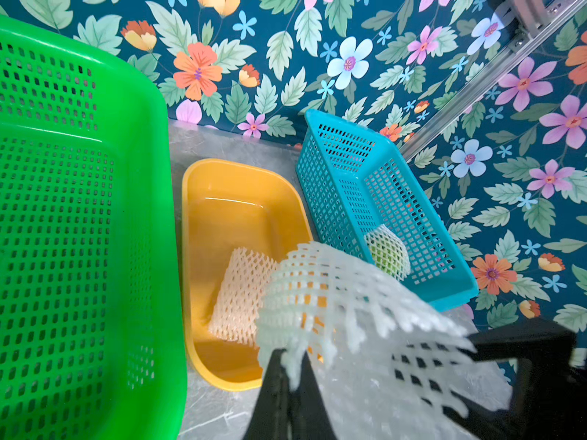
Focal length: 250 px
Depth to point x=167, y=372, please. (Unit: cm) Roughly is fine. Roughly 16 centimetres from the viewpoint.
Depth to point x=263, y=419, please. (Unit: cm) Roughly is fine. Roughly 6 centimetres from the viewpoint.
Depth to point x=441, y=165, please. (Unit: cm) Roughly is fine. Roughly 67 centimetres from the viewpoint.
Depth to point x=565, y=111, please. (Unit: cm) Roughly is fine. Roughly 49 centimetres from the viewpoint.
